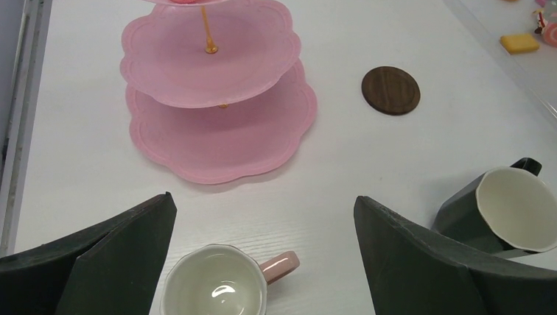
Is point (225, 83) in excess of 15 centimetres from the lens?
Yes

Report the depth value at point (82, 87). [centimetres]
46

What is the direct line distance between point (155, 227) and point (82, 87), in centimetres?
44

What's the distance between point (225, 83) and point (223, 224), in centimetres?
17

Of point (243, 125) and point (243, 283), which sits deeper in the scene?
point (243, 125)

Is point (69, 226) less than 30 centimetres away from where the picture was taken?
No

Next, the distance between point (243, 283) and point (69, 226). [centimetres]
23

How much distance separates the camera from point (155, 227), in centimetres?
12

